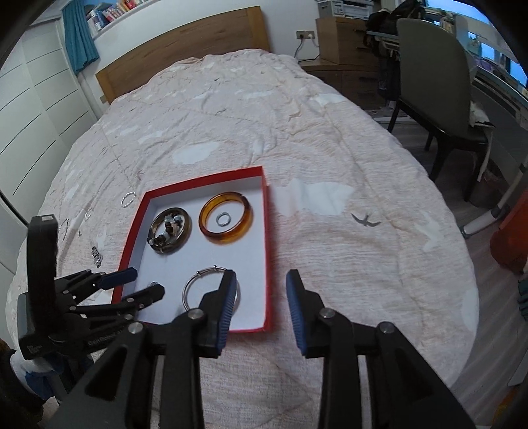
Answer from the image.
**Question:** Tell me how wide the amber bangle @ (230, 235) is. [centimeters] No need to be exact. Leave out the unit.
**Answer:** 7

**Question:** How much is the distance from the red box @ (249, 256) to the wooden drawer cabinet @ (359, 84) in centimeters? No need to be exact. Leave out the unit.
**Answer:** 170

